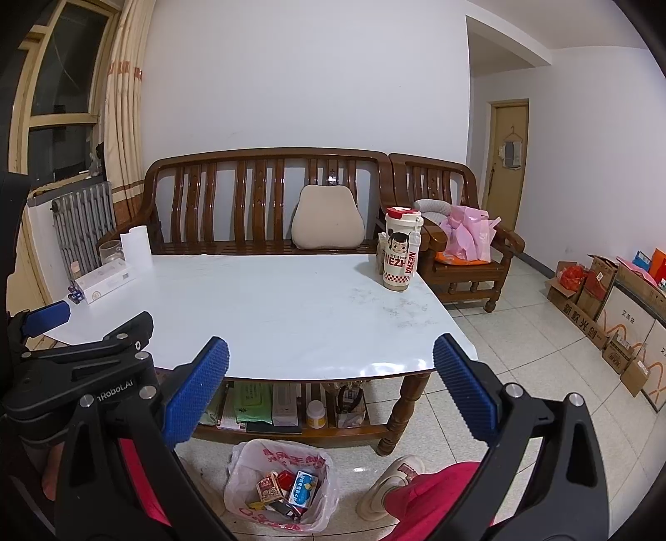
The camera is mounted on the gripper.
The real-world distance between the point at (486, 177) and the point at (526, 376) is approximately 299.9 centimeters.
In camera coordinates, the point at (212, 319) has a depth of 47.9 centimeters.
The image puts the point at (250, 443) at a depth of 49.2 centimeters.
